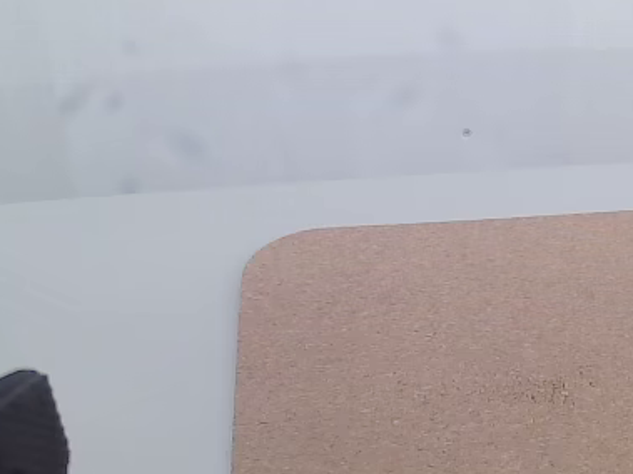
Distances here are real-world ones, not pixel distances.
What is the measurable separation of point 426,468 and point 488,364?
6.1cm

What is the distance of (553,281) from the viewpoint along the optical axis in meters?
0.42

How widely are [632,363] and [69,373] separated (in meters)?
0.25

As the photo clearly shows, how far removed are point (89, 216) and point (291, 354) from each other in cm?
15.9

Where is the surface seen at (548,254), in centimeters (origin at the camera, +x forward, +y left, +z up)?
(43.4, -11.1, -0.9)

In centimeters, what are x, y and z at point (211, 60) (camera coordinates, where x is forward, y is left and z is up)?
(74.5, 8.9, 14.4)

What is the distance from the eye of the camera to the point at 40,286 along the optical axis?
1.456ft

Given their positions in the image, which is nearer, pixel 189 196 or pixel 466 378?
pixel 466 378

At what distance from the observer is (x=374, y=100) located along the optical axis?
0.77m

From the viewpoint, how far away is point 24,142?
0.79 m

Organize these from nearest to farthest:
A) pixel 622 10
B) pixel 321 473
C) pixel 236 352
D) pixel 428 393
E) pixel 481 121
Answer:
pixel 321 473 < pixel 428 393 < pixel 236 352 < pixel 622 10 < pixel 481 121

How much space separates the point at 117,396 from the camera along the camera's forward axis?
1.257 feet

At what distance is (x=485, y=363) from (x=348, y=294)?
2.92 inches

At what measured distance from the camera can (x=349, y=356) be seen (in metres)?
0.39

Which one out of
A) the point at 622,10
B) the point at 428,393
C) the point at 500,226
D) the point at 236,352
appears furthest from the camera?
the point at 622,10

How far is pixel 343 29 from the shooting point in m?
0.73

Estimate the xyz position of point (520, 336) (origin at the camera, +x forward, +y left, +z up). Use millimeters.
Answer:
(392, -88, -43)

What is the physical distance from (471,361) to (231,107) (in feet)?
1.45

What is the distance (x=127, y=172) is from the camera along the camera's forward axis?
0.81 m

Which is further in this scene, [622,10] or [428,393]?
[622,10]

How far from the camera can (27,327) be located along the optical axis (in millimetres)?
420

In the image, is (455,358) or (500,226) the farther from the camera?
(500,226)

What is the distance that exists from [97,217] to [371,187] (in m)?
0.15
